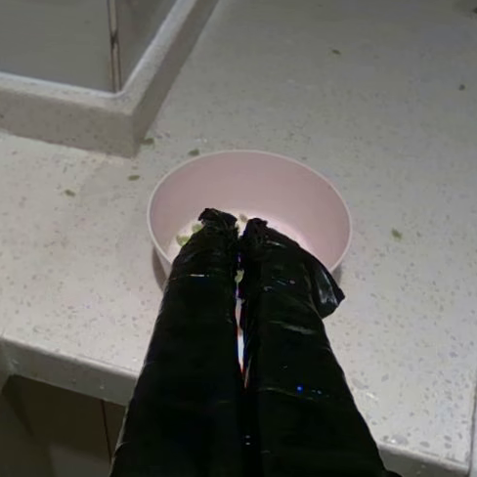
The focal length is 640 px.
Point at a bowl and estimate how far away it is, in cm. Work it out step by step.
Position in the image: (251, 197)
Edge pixels: (146, 212), (347, 210)
Size in the image = √((347 - 146)² + (212 - 210)²) = 201 px
True size ≈ 12.3 cm
Distance = focal length · true size / size in the image = 640 · 12.3 / 201 = 39.2 cm
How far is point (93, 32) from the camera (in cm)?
42.0
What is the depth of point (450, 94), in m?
0.538
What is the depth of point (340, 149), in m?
0.488
